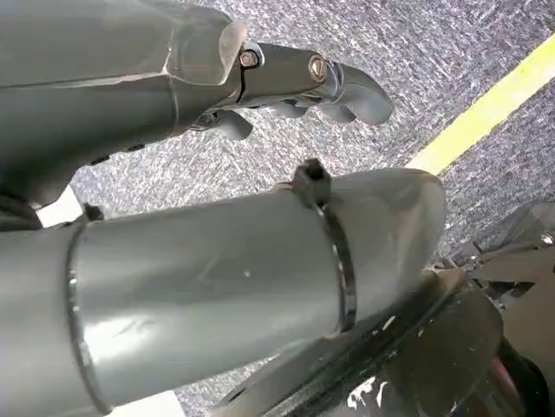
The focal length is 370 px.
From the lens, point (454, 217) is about 54.0 centimeters away.
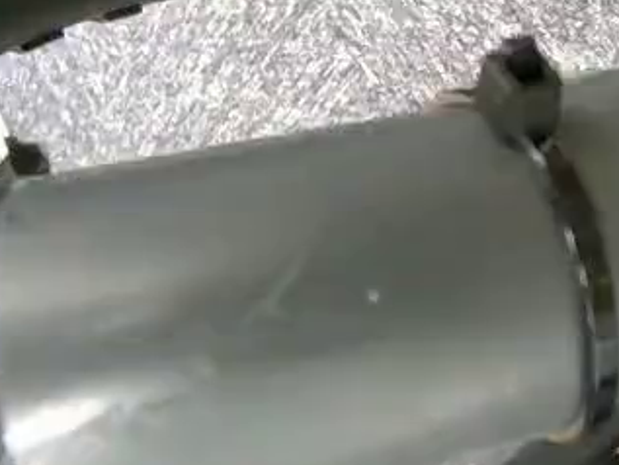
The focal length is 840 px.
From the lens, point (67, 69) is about 108.0 centimeters away.
